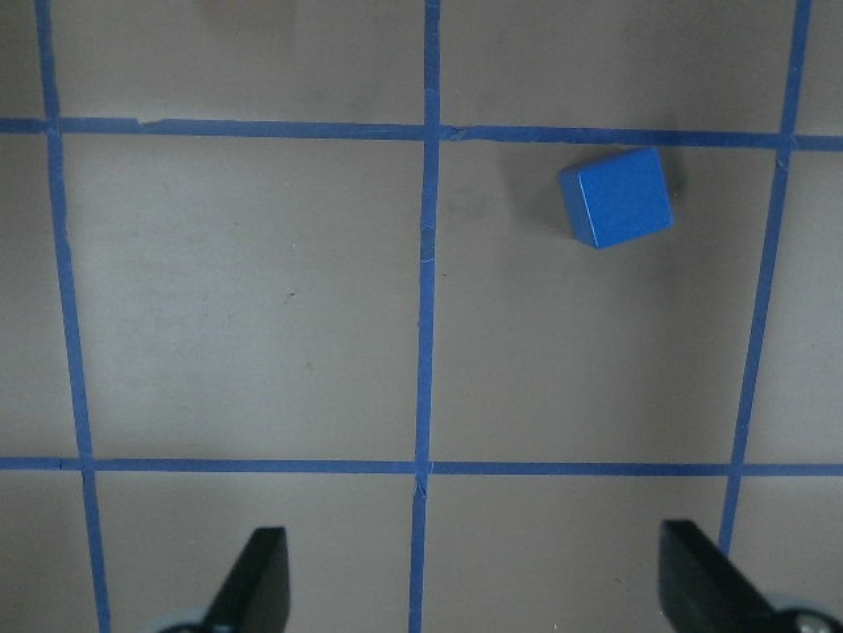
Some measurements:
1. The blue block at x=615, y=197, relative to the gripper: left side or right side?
right
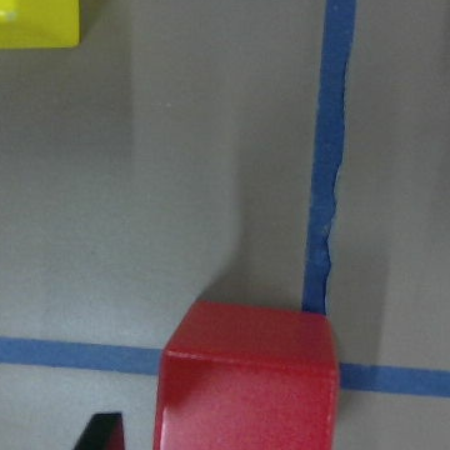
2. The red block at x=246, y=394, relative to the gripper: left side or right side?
left
